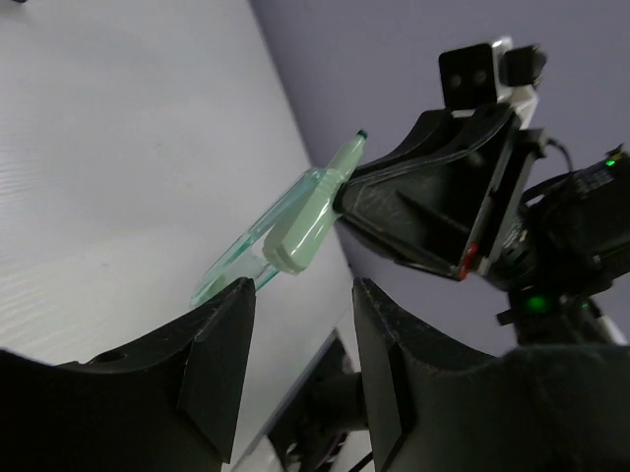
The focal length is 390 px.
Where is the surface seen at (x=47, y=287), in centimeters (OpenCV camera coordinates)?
(-16.7, 2.9, 23.6)

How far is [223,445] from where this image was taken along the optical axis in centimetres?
10.3

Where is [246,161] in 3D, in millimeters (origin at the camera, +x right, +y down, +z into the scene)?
(-87, -98, 470)

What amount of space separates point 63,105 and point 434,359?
1.044ft

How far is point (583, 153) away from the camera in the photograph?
1.759ft

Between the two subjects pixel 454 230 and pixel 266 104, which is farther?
pixel 266 104

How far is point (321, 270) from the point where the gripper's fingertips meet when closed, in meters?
0.418

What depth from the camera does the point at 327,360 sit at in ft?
1.630

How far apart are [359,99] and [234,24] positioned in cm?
22.0

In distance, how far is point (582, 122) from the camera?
1.722 ft

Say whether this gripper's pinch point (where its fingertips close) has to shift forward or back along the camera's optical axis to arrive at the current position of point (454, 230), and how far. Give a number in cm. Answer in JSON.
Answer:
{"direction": "forward", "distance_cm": 5.4}

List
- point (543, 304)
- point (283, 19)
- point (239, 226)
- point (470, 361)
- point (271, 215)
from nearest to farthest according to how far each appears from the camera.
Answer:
point (470, 361)
point (271, 215)
point (543, 304)
point (239, 226)
point (283, 19)

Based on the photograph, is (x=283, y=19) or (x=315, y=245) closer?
(x=315, y=245)

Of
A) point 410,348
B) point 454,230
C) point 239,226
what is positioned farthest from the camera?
point 239,226

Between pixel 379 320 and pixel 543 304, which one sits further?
pixel 543 304

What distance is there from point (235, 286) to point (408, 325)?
6.1 cm

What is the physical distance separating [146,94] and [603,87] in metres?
0.563

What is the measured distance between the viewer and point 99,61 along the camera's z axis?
31.8 centimetres

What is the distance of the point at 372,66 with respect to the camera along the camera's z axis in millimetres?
609

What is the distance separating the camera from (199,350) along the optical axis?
0.082 m

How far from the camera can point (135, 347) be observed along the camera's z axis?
8.0 cm

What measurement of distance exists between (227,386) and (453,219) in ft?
0.484

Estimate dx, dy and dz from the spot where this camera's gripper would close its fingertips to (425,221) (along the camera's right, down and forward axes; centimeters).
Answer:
(6.3, -2.7, 5.3)

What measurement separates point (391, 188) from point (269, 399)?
0.934 feet

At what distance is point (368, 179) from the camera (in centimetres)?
17.9

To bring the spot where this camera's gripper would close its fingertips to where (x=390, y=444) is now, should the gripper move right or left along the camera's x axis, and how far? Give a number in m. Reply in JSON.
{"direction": "right", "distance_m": 0.021}

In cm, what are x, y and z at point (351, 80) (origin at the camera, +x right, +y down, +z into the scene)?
(5.6, -26.4, 62.7)
